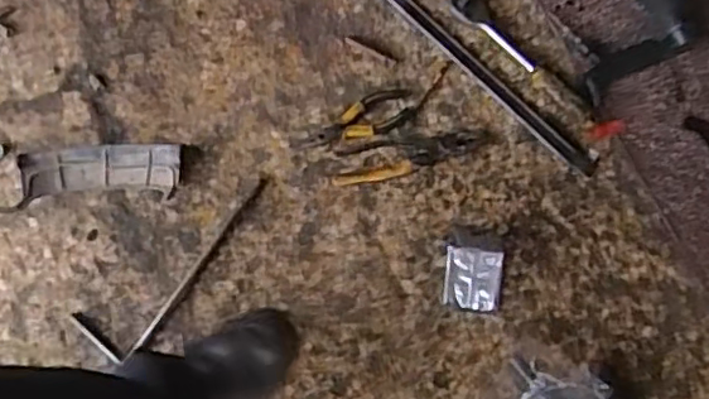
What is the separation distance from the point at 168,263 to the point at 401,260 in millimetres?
300

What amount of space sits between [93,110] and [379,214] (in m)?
0.408

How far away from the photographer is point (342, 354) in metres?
0.884

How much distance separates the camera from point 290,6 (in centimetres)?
98.3

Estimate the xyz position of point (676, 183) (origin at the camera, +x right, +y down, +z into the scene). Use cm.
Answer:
(42.0, -2.1, 92.2)

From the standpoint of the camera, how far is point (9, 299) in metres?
0.903

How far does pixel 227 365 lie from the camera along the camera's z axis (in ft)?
2.527

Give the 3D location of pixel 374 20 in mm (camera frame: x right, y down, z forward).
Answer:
(27, -245, 972)

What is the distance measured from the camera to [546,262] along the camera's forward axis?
91.0cm

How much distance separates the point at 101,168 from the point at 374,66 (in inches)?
15.27

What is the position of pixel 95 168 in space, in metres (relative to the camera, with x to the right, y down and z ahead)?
(-0.343, -0.041, 0.936)

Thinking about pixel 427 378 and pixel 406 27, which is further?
pixel 406 27

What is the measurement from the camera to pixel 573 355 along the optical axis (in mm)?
878

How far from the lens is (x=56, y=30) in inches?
38.46

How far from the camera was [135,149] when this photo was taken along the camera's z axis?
0.926 metres

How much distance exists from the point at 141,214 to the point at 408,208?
1.134ft

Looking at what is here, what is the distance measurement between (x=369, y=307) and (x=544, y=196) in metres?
0.272

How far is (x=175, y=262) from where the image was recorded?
35.79 inches

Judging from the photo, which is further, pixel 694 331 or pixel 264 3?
pixel 264 3

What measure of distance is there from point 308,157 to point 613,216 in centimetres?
40.4
